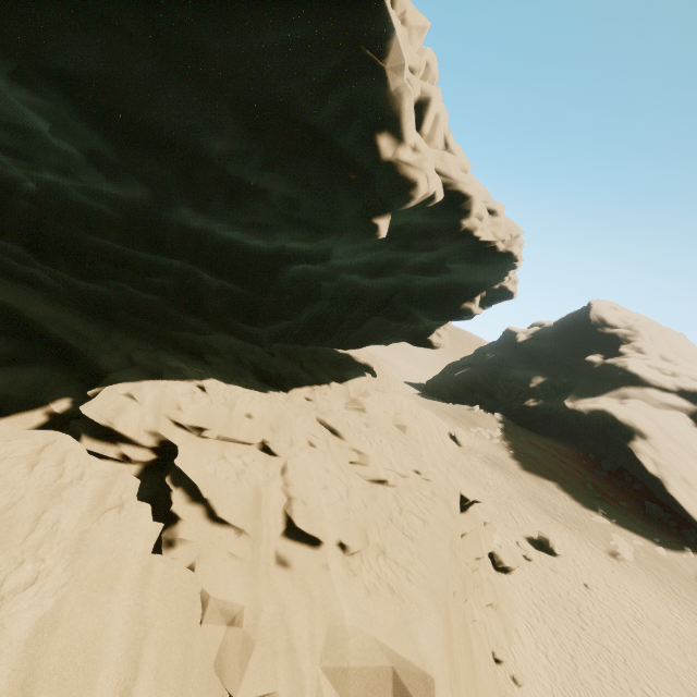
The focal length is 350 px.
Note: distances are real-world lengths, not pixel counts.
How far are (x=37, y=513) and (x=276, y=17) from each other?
6.01 m

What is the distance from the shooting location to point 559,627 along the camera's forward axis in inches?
582

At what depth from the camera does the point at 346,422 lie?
41.0 ft

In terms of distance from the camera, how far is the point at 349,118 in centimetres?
555

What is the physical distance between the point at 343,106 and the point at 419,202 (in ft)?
10.8

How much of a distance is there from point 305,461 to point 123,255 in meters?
6.76

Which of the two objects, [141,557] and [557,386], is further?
[557,386]

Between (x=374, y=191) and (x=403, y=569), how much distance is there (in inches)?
297

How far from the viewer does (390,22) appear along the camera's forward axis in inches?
177

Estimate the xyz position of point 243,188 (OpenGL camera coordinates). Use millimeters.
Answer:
(-2032, 3085, -6738)

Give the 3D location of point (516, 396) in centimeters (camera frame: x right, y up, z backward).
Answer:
(2147, -618, -4447)

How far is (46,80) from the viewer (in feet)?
14.9

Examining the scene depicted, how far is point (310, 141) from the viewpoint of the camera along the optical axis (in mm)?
5641

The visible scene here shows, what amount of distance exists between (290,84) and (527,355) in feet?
178

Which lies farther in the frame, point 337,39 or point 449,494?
point 449,494

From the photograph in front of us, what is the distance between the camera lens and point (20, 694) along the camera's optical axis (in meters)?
2.32

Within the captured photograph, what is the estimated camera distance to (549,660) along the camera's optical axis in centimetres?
1299

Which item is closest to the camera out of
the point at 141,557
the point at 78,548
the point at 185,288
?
the point at 78,548

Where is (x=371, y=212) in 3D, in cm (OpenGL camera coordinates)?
(49, 286, -735)

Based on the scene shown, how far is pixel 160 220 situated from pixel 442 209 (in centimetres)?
677

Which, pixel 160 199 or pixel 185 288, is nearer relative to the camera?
pixel 160 199

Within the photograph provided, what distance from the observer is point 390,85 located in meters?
5.24

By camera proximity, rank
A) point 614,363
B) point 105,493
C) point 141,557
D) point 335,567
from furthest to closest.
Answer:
point 614,363
point 335,567
point 105,493
point 141,557
